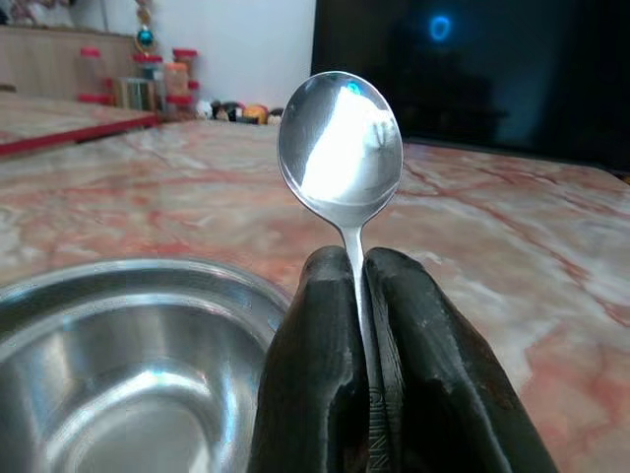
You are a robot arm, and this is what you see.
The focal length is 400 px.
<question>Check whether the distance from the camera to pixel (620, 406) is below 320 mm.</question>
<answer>Yes</answer>
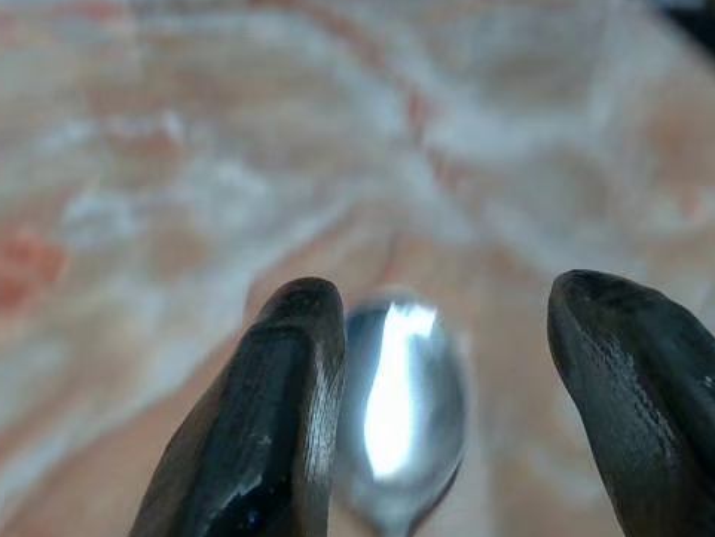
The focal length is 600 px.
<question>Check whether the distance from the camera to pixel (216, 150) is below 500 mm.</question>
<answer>Yes</answer>
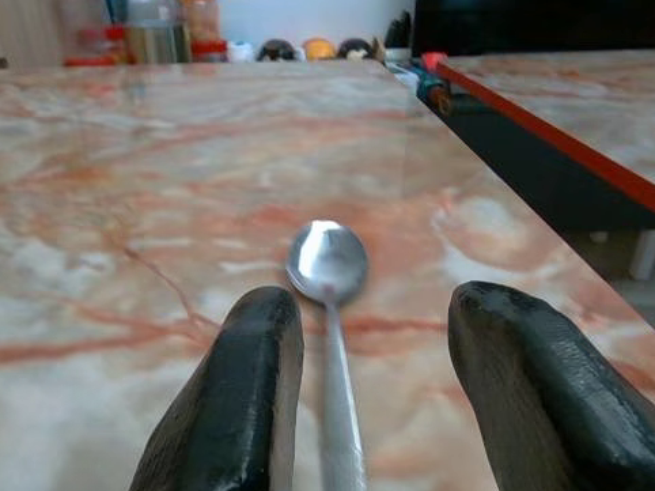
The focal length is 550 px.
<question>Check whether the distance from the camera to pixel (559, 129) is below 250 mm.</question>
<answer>No</answer>
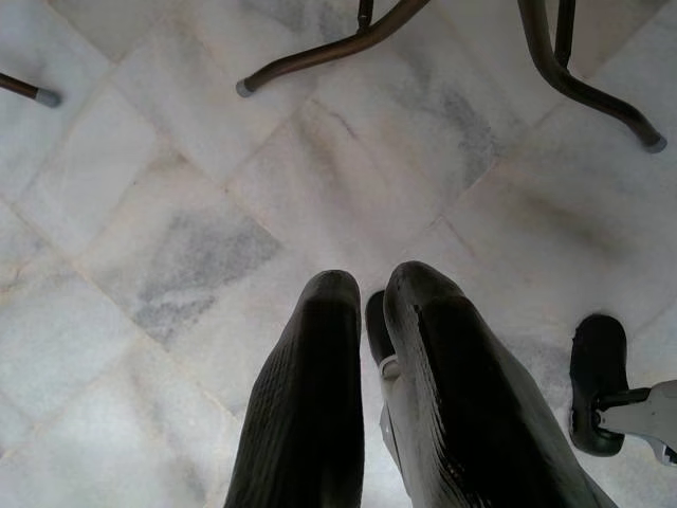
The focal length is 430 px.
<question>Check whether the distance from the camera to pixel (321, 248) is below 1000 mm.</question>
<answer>Yes</answer>
